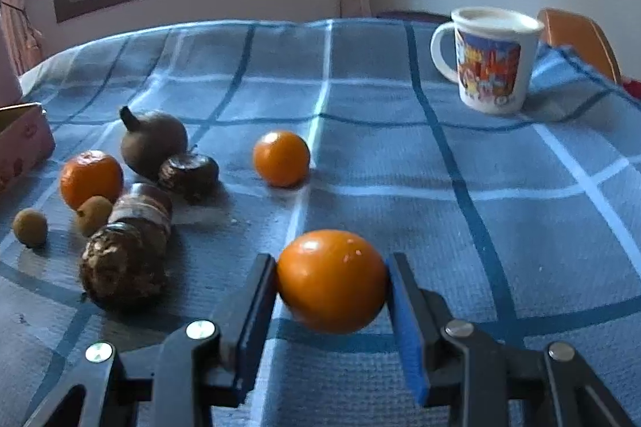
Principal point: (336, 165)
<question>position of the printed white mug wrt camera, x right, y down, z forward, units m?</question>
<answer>[0.156, -0.122, 0.281]</answer>
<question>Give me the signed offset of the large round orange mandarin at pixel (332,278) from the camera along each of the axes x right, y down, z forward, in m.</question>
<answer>[0.002, 0.031, 0.100]</answer>
